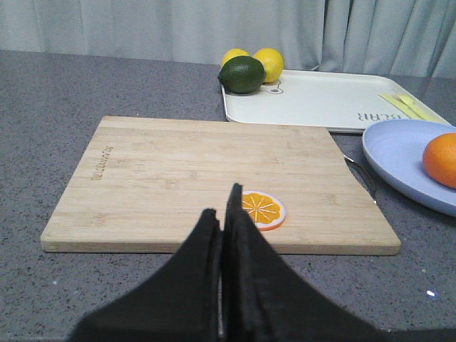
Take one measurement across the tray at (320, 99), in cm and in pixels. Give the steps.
True size: about 37.8 cm
Opposite edges: (222, 95), (429, 108)
Size in the image = sqrt((429 - 222)^2 + (108 - 95)^2) = 207 px
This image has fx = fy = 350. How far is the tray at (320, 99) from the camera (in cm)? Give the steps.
Depth = focal length * true size / size in the image = 350 * 37.8 / 207 = 63.9 cm
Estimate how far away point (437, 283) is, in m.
0.32
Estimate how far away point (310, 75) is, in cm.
77.0
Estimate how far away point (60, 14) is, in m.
0.73
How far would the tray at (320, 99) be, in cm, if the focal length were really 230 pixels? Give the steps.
Depth = focal length * true size / size in the image = 230 * 37.8 / 207 = 42.0 cm
